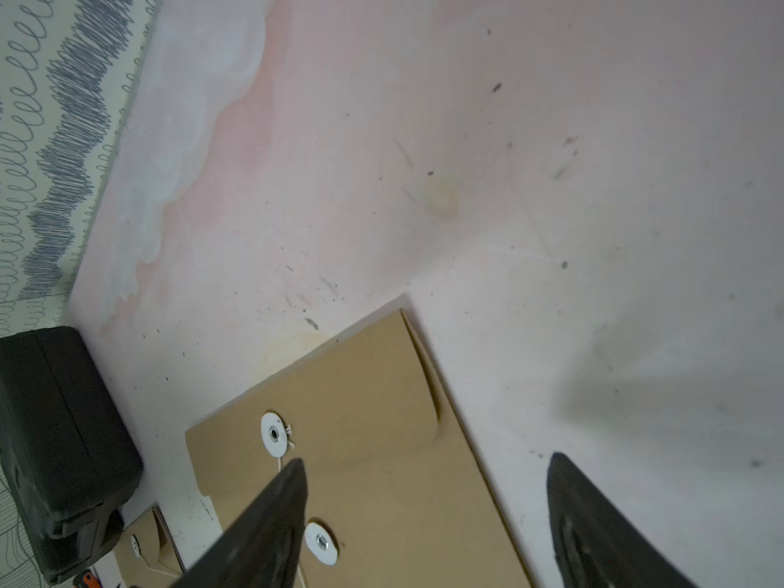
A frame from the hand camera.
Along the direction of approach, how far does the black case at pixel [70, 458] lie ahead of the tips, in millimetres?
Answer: 138 mm
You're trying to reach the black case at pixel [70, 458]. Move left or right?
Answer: left
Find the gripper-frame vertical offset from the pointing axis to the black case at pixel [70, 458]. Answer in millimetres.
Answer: down 176 mm
